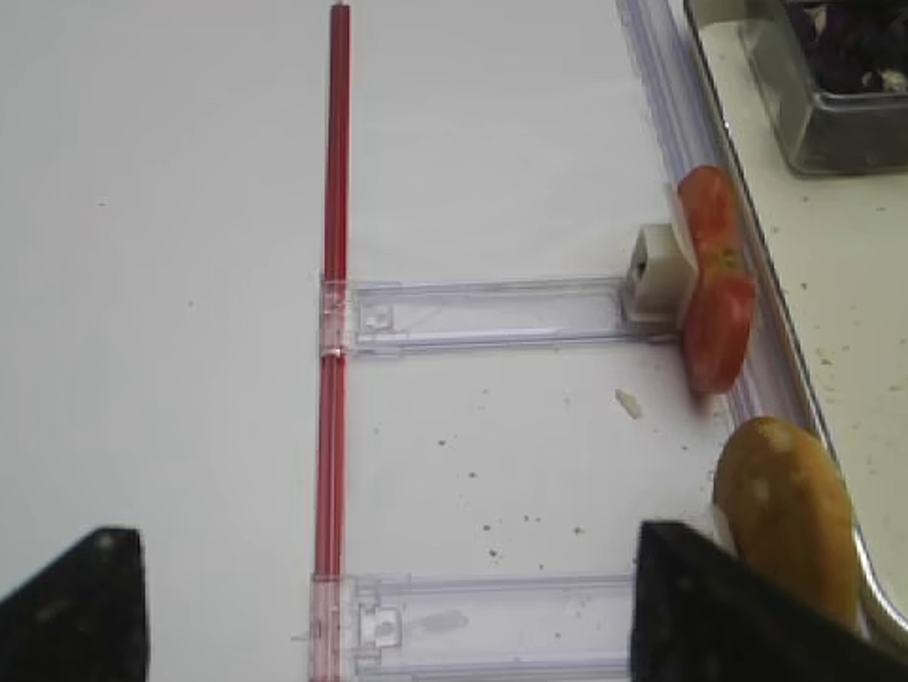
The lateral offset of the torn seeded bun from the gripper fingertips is 12 centimeters right.
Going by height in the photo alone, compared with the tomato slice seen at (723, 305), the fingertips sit lower.
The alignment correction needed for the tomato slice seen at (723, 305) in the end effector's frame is 12 centimeters right and 3 centimeters down.
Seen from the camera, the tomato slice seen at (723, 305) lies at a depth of 34 centimeters.
